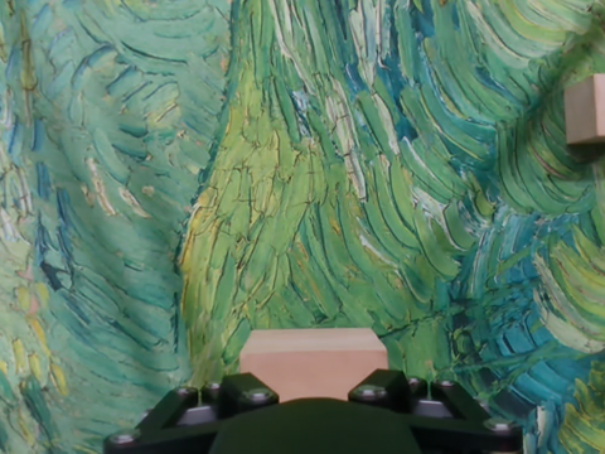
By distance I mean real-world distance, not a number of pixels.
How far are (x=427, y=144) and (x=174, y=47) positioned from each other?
140mm

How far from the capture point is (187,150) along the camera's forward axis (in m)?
0.292

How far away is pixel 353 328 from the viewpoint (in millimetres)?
297

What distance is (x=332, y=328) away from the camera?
29.7 centimetres

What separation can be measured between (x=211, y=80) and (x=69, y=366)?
0.158 metres

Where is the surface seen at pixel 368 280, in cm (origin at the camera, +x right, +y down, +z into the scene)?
(3.5, 2.8, 29.9)

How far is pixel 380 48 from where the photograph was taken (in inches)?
11.82

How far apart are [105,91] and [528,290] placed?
9.56 inches

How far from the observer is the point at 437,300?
30.1cm

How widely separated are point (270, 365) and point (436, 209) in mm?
122

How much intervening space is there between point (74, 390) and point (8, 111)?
140 mm

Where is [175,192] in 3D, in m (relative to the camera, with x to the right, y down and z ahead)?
(-0.064, -0.018, 0.290)

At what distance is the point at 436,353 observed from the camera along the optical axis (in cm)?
30.1

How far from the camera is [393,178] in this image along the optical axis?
30.1 cm

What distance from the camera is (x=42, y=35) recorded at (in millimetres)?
283

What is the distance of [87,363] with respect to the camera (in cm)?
28.6

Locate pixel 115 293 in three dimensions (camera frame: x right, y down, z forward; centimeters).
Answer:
(-9.2, 3.3, 28.6)

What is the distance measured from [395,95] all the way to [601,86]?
10.2 centimetres
